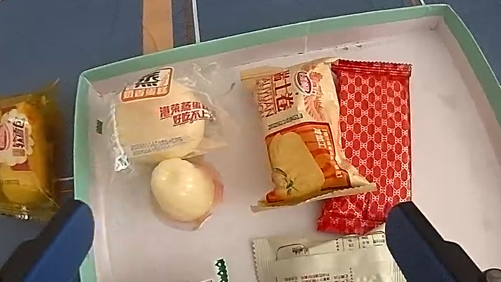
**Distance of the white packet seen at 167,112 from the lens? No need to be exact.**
About 188 mm

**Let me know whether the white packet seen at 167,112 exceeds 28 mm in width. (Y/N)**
Y

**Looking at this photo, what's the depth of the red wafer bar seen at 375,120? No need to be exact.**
About 220 mm

